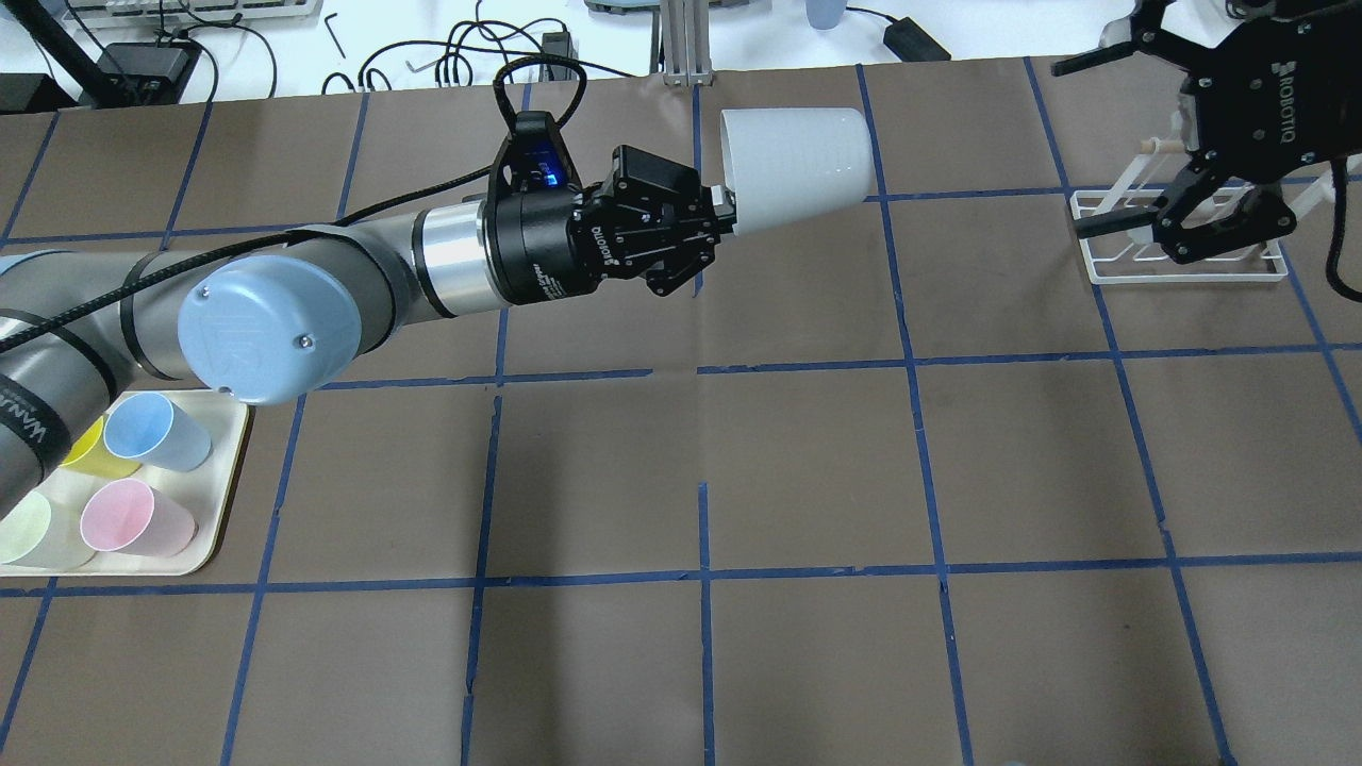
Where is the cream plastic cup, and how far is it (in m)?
(57, 542), 0.778 m
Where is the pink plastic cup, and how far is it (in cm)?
(122, 515), 80.5 cm
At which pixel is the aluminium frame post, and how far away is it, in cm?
(686, 42), 99.7 cm
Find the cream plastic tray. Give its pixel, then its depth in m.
(206, 490), 0.852 m
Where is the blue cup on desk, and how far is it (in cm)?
(823, 14), 117.9 cm
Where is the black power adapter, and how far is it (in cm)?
(908, 39), 115.5 cm
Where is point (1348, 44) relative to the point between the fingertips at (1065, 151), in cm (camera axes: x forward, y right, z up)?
-8.1, 9.1, 2.5
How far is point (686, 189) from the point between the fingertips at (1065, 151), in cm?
22.1
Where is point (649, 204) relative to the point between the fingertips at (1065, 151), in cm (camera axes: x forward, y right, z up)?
5.2, -24.2, -1.8
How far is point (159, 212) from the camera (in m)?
1.035
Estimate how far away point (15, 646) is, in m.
0.796
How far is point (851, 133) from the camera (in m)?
0.429
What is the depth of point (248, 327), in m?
0.378
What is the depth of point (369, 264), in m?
0.452
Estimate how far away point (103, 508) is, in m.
0.785
